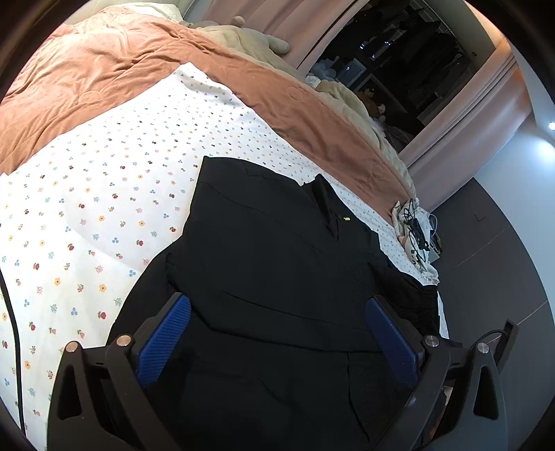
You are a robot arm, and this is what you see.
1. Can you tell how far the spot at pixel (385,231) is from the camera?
About 64.4 cm.
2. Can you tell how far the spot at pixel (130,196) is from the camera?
About 20.8 cm.
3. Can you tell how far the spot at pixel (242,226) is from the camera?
About 25.8 cm.
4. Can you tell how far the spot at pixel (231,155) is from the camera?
About 38.3 cm.
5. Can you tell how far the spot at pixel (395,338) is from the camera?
About 7.1 cm.
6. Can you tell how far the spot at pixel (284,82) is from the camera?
About 52.9 cm.
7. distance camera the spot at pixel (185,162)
About 29.8 cm.
